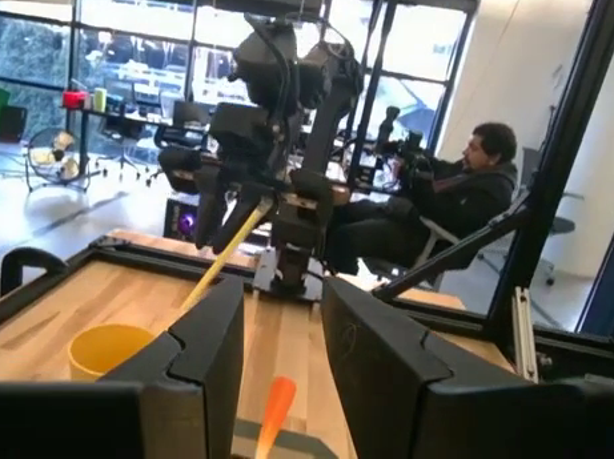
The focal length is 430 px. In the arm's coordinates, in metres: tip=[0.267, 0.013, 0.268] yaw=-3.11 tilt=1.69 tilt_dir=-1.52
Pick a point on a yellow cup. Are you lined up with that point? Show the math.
Yellow cup: at (108, 343)
Going straight down, the gripper lands: below the image
Offset right in the image ≈ -0.122 m
Offset up in the image ≈ 0.269 m
Image right, in the arm's axes = (cos(yaw), sin(yaw)) = (cos(-3.11), sin(-3.11)) = (-1.000, -0.032)
Image up, in the arm's axes = (-sin(yaw), cos(yaw)) = (0.032, -1.000)
Move = offset right · image right + offset up · image up = -0.122 · (-1.000, -0.032) + 0.269 · (0.032, -1.000) = (0.131, -0.265) m
Target = tip + move = (0.267, 0.013) + (0.131, -0.265) = (0.398, -0.252) m
Length of the move = √(0.131² + (-0.265)²) = 0.296 m
Lined up (within 0.02 m)? 0.296 ≥ 0.02, so no
